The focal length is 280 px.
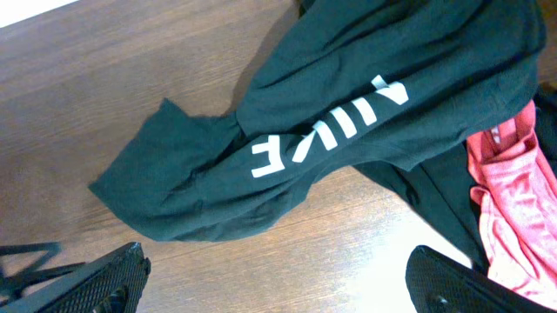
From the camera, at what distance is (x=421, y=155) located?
1.251 ft

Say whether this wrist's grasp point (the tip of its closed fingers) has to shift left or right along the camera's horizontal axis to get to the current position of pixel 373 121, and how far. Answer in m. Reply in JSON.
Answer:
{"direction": "right", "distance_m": 0.130}

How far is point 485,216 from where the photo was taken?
1.167ft

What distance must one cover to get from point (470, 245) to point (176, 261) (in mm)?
409

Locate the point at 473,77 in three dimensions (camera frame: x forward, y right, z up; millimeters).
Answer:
(377, 267, 105)

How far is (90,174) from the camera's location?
1.495 feet

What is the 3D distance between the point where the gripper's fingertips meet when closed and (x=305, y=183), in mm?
310

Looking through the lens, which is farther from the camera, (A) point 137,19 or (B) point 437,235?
(A) point 137,19

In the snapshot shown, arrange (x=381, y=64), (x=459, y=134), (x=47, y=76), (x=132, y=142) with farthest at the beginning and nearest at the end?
(x=47, y=76) > (x=132, y=142) > (x=381, y=64) > (x=459, y=134)

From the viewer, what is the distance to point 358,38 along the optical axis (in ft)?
1.36

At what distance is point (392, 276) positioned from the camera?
0.39 metres

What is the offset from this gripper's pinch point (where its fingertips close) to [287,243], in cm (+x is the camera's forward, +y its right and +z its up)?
(31.1, 1.7, -9.2)

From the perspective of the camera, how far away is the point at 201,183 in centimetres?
41.0

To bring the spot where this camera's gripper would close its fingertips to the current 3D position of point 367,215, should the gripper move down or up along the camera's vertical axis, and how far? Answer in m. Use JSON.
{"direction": "down", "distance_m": 0.050}

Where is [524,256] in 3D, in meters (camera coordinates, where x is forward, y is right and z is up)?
(0.344, 0.305, -0.124)

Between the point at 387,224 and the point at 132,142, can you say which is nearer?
the point at 387,224

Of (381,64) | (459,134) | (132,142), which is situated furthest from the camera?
(132,142)

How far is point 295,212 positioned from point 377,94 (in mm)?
201

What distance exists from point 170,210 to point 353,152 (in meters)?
0.28

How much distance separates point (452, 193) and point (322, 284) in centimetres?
21.6

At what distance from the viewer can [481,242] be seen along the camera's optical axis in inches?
14.12

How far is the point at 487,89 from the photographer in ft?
1.19

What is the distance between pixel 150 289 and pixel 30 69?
443mm

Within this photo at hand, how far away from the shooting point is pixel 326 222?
406 mm

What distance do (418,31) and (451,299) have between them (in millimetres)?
417

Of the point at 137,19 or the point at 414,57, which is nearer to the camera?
the point at 414,57

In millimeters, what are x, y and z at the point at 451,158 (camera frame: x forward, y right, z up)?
(381, 238, -4)
